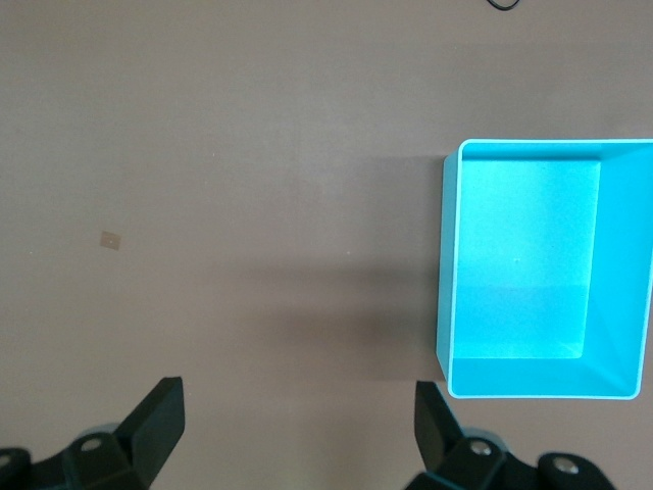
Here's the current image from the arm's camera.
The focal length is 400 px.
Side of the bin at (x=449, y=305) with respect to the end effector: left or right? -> It's right for the bin at (x=449, y=305).
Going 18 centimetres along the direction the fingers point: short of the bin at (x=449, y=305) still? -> Yes
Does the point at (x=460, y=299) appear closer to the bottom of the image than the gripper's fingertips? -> No.
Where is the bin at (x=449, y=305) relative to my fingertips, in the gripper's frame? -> It's 16.8 centimetres right, 5.5 centimetres down and 33.6 centimetres forward.
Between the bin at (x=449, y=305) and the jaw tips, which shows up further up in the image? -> The bin at (x=449, y=305) is further up in the image.
